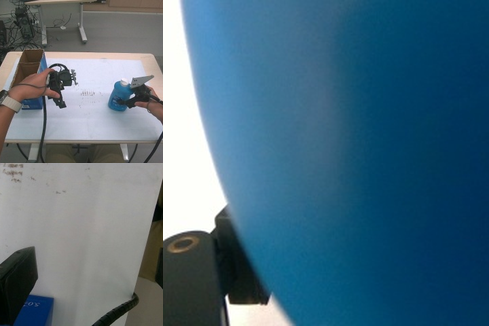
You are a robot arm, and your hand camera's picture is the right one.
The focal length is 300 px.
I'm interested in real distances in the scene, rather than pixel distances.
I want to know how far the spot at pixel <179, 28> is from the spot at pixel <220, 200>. They're about 19.1 cm apart.
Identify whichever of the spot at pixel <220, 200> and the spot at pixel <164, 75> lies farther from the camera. Probably the spot at pixel <164, 75>.
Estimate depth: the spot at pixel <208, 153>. The depth is 21.4 cm.
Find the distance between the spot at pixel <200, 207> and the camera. Close to 19.3 cm.
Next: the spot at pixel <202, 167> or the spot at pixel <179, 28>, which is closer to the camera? The spot at pixel <202, 167> is nearer the lens.
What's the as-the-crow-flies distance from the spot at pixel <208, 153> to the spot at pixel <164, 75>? They're about 9.5 cm apart.
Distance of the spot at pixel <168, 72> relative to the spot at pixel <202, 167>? Somewhere around 10.5 cm.
